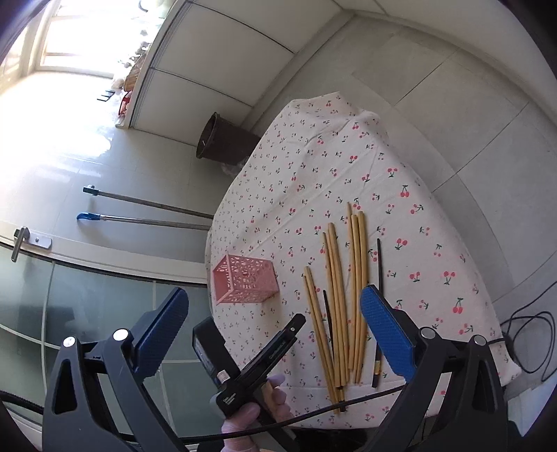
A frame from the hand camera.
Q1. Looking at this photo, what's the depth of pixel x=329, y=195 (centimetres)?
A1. 33.7

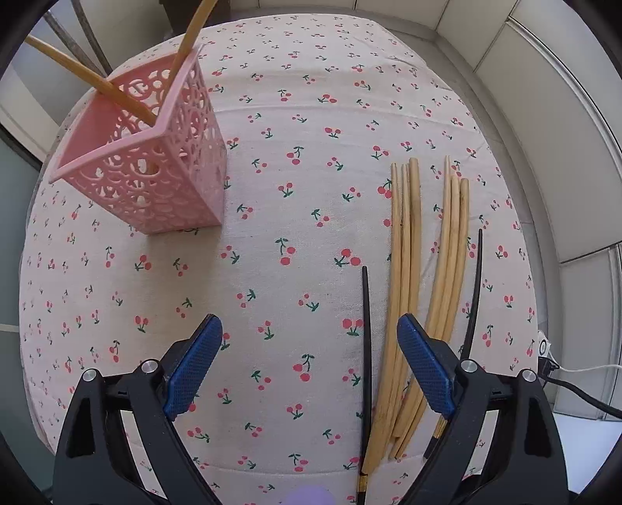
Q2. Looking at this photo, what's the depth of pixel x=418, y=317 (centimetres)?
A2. 15.3

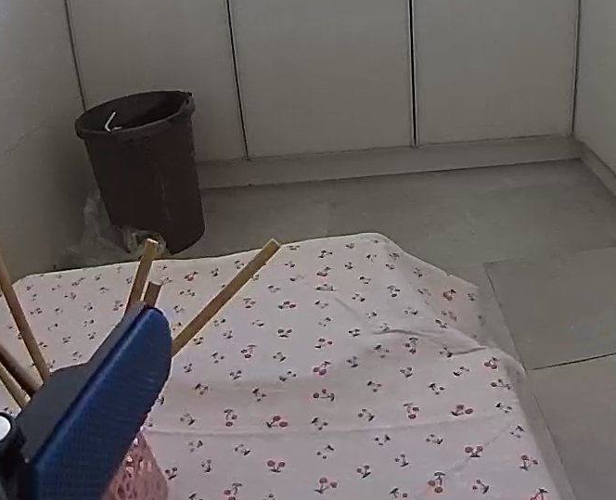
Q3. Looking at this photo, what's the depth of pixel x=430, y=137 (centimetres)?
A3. 132.2

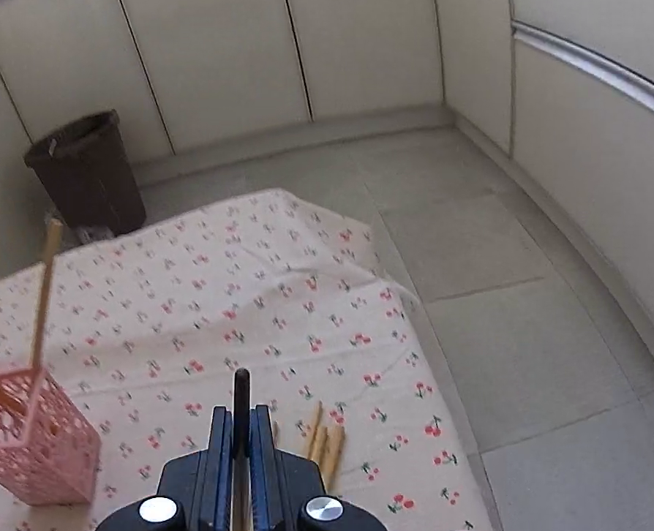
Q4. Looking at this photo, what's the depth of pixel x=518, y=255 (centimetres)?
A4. 85.3

